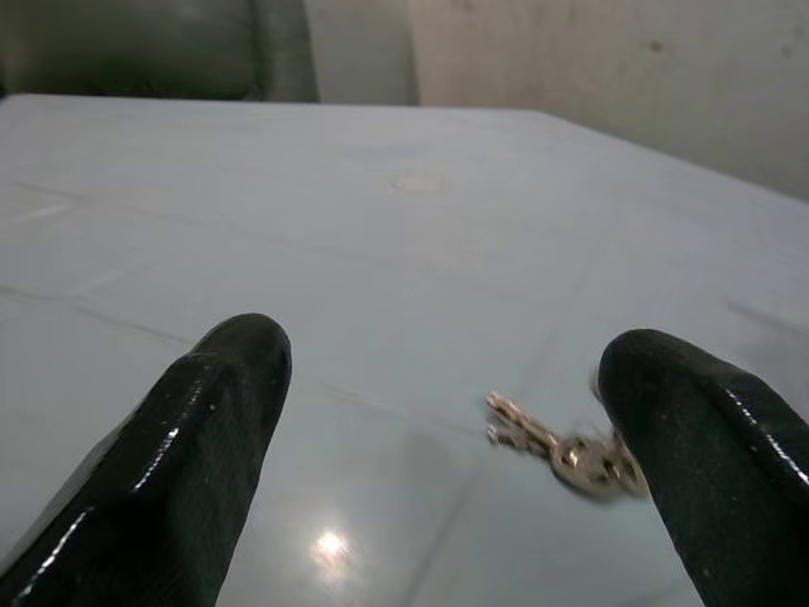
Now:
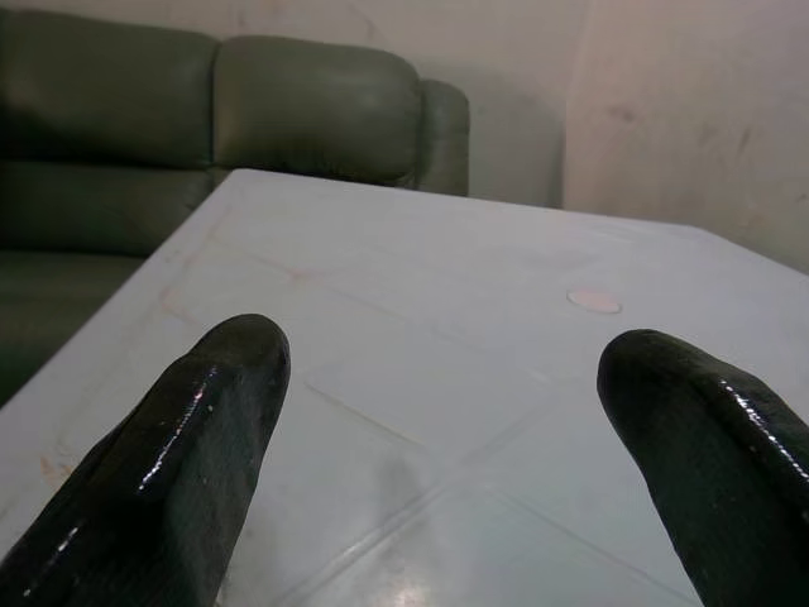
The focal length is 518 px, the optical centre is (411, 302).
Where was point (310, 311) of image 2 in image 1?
[87, 232]
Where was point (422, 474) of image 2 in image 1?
hidden
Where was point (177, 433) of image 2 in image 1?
on the gripper
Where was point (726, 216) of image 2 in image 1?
[564, 98]
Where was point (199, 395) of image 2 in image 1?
on the gripper
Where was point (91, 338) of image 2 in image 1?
out of view
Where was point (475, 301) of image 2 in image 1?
[290, 199]
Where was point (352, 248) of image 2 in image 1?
[153, 164]
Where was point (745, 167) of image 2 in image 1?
[575, 45]
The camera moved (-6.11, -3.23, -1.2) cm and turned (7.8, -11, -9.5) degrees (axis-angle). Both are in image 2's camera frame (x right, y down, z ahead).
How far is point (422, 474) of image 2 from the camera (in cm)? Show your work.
In image 1: hidden, so can't triangulate
Estimated depth ~ 24.2 cm
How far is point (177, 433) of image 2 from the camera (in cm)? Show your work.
In image 1: it moves with the camera, so can't triangulate
Estimated depth ~ 6.3 cm
